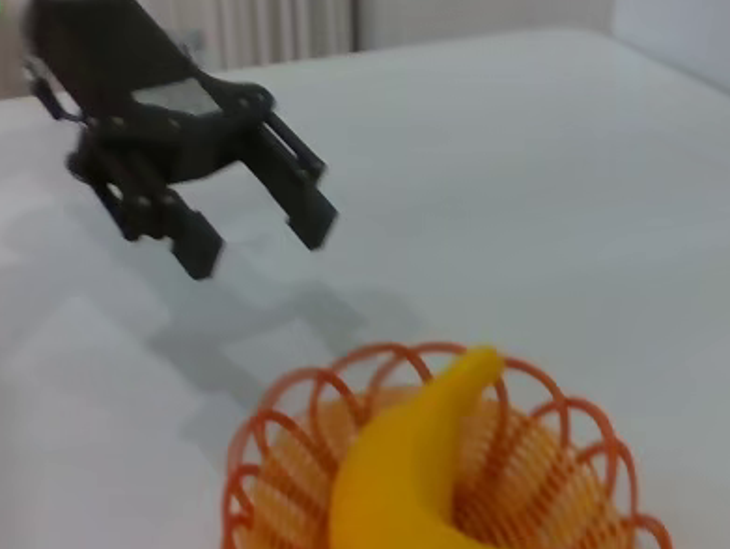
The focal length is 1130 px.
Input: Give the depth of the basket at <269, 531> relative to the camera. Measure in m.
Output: 0.35 m.
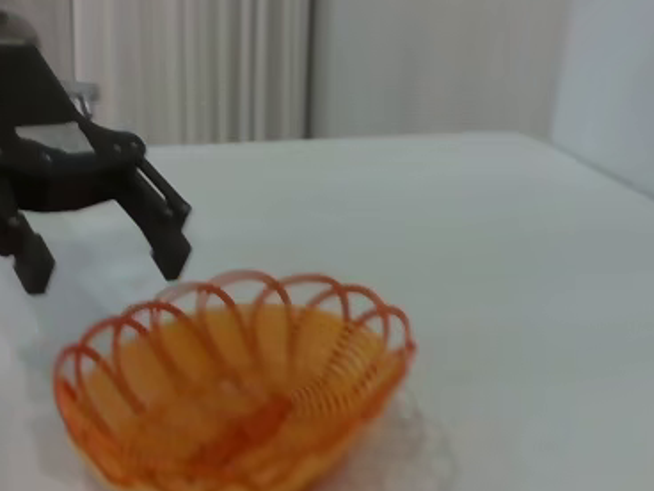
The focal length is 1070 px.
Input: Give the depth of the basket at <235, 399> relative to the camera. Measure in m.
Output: 0.47 m.
